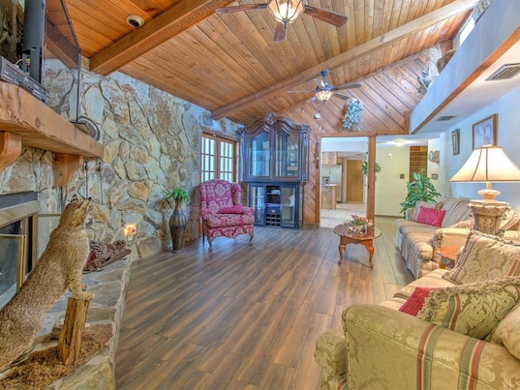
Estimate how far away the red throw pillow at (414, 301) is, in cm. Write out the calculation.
Edge pixels: (426, 287), (406, 313)
Actual size: about 14.9 cm
Size in the image = sqrt((426 - 406)^2 + (313 - 287)^2) = 33 px
Focal length: about 270 px
Distance = focal length * actual size / size in the image = 270 * 14.9 / 33 = 121.9 cm
